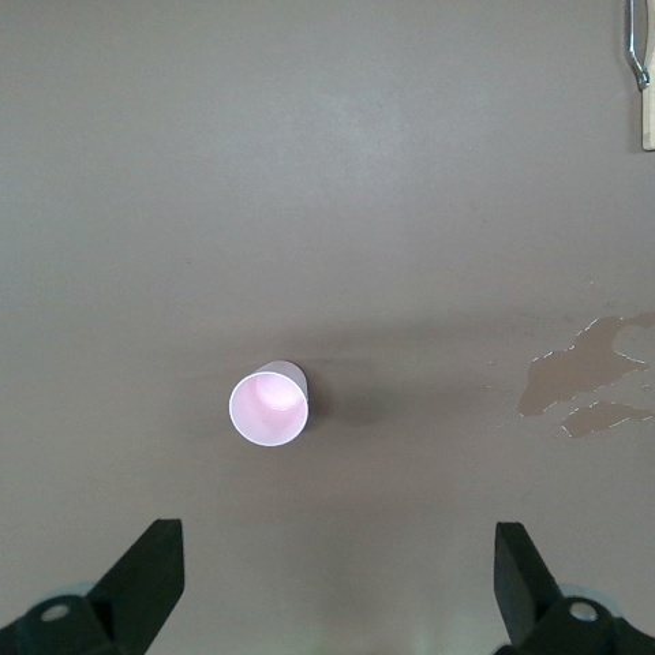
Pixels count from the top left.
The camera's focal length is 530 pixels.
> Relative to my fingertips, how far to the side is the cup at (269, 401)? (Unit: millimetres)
Maybe 108 millimetres left.
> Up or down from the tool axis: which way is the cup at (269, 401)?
You'd move down.
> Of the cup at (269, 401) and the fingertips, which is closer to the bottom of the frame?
The fingertips are closer to the bottom edge than the cup at (269, 401).
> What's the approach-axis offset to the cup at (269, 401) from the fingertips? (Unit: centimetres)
42.2 centimetres ahead.
